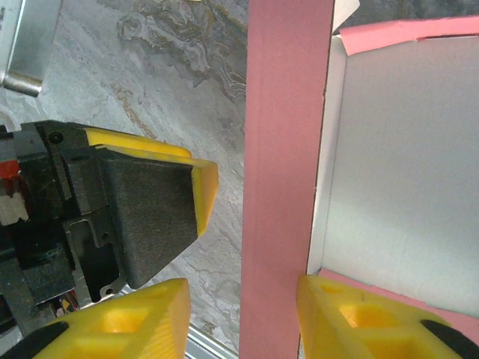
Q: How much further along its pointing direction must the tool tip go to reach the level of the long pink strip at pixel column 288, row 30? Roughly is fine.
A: The long pink strip at pixel column 288, row 30: 2 cm.
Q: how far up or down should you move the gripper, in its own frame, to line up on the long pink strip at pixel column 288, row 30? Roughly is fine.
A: It's 8 cm up in the gripper's frame.
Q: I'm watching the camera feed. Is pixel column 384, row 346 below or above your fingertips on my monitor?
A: Pixel column 384, row 346 appears below the fingertips in the camera image.
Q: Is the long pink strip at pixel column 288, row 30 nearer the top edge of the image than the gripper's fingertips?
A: Yes.
